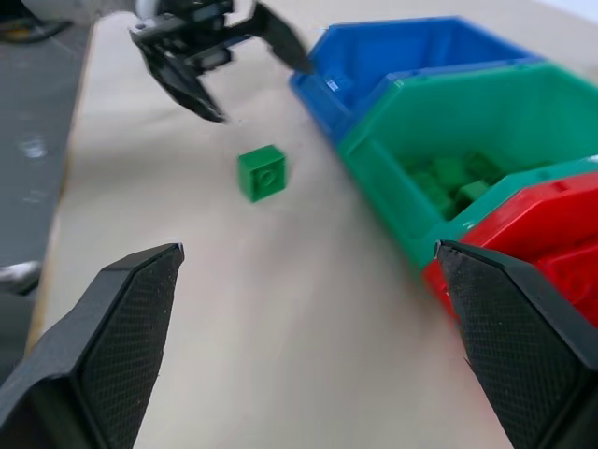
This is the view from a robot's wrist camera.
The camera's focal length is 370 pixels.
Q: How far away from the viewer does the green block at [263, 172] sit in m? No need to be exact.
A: The camera is 0.27 m from the green block at [263, 172].
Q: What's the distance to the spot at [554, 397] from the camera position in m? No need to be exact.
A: That's 0.06 m.
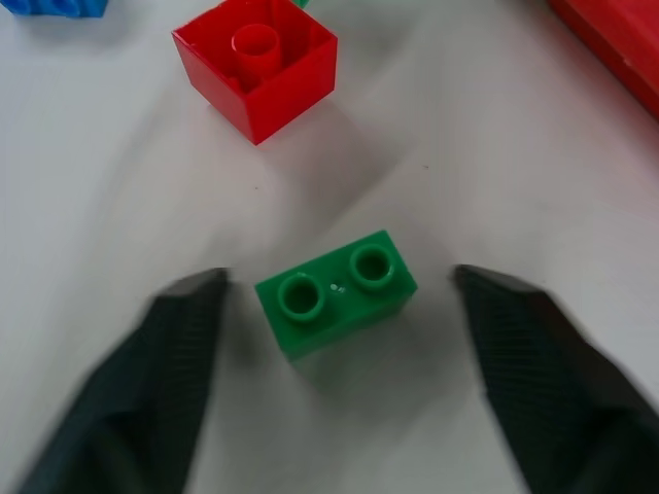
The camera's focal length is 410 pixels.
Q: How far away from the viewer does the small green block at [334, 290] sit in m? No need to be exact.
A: The camera is 0.09 m from the small green block at [334, 290].
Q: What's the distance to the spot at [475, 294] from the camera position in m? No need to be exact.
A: That's 0.09 m.
